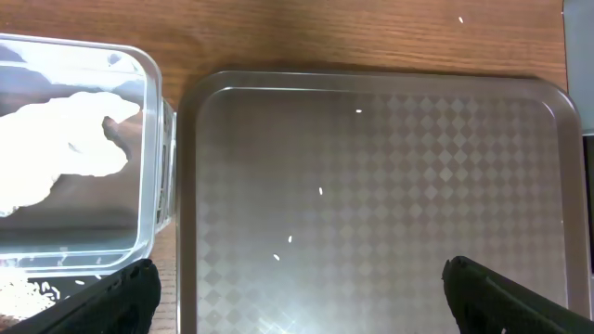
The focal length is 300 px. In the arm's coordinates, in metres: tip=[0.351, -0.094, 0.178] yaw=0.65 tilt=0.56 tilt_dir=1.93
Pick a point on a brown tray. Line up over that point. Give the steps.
Brown tray: at (403, 171)
Going straight down, the gripper lands at: (263, 219)
Offset right in the image: about 0.138 m
Offset up in the image: about 0.046 m
Image right, in the arm's axes = (cos(yaw), sin(yaw)) = (cos(0.65), sin(0.65)) = (0.796, 0.605)
Image up, in the arm's axes = (-sin(yaw), cos(yaw)) = (-0.605, 0.796)
Move = offset right * image right + offset up * image up = 0.138 * (0.796, 0.605) + 0.046 * (-0.605, 0.796) = (0.082, 0.120) m
Target = tip + move = (0.351, -0.094) + (0.082, 0.120) = (0.433, 0.026) m
Length of the move = sqrt(0.082^2 + 0.120^2) = 0.145 m
Lined up before moving (within 0.02 m)? 0.145 >= 0.02, so no
